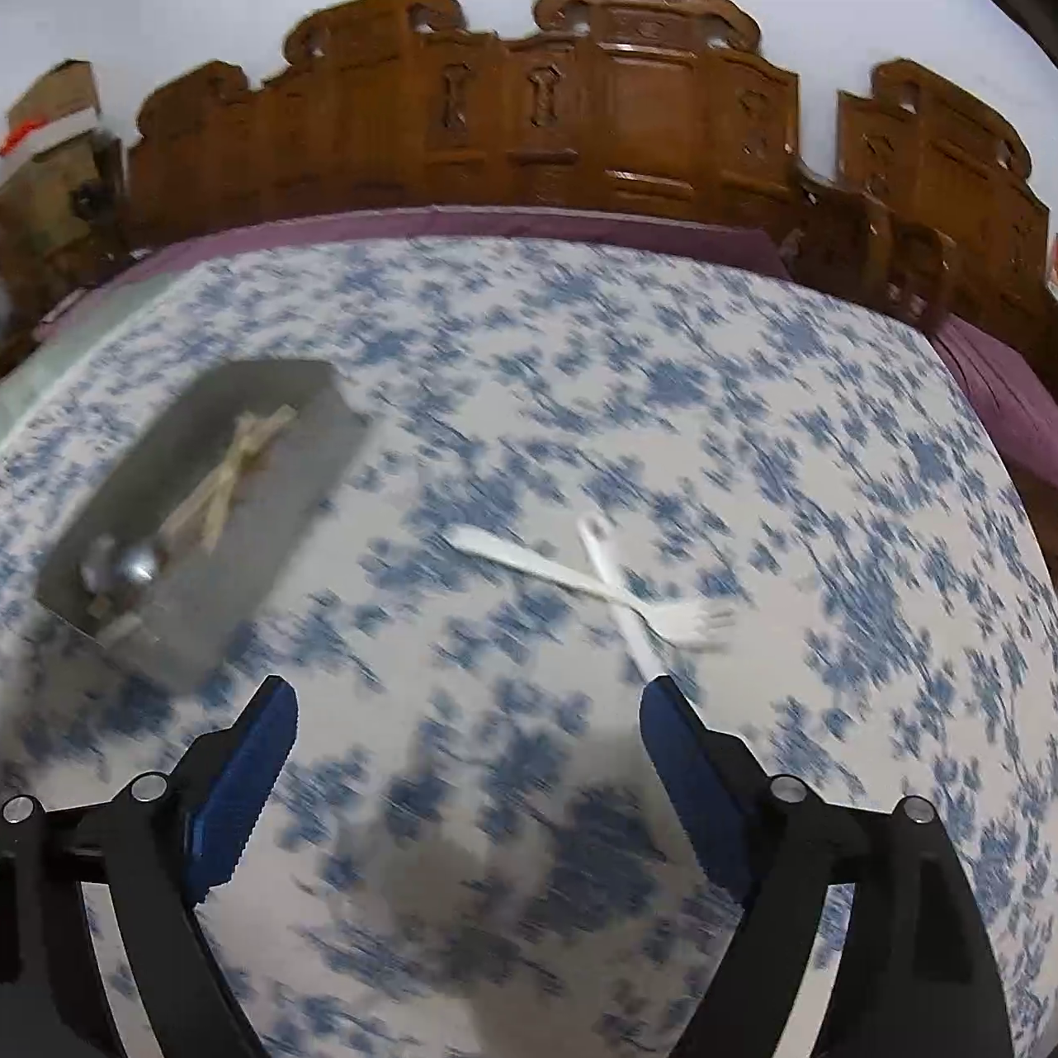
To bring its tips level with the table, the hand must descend 0.082 meters.
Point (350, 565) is 0.000 meters above the table.
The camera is 0.207 meters above the table.
